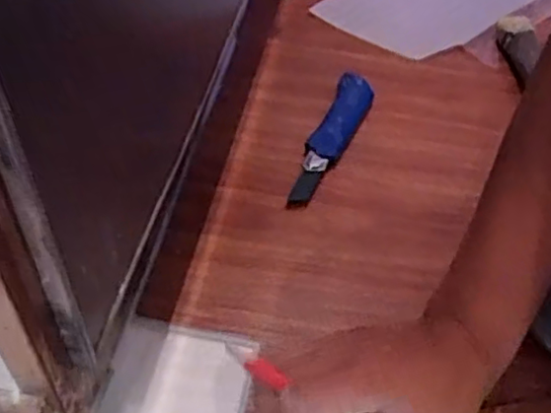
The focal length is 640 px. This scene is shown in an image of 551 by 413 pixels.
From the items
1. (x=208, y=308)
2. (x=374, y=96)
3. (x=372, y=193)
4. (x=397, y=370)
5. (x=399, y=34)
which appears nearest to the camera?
(x=397, y=370)

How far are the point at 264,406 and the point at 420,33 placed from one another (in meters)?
0.49

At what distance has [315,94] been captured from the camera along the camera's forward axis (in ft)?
2.07

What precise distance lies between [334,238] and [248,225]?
7.1cm

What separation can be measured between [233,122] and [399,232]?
0.666ft

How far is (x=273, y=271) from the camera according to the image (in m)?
0.50

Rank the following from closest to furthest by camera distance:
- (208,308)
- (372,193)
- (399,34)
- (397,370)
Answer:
(397,370)
(208,308)
(372,193)
(399,34)

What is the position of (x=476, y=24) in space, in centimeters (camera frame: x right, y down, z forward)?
(22.4, -20.3, 70.8)

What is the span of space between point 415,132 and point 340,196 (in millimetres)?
114

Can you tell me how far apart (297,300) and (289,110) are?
0.21m

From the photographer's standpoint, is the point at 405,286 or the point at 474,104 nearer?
the point at 405,286

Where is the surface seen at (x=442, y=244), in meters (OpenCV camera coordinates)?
(0.136, 0.031, 0.518)

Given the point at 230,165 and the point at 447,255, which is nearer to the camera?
the point at 447,255

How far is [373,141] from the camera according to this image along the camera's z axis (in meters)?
0.59

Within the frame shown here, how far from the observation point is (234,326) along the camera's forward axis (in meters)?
0.46

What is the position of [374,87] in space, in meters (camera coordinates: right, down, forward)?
(0.100, -0.120, 0.640)

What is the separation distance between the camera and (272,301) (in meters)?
0.48

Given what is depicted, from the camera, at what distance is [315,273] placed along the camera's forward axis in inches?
19.49

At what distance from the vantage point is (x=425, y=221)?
537 millimetres

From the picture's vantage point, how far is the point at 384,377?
349mm

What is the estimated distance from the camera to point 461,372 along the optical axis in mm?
366

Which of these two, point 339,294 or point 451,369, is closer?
point 451,369

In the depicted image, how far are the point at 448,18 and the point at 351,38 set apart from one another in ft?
0.39
